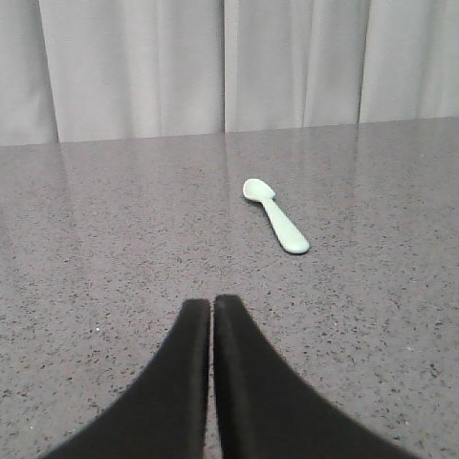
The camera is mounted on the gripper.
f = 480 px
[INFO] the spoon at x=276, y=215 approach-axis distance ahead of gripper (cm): 31.4
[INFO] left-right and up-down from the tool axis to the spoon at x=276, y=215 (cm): 7.1 right; 9.8 down
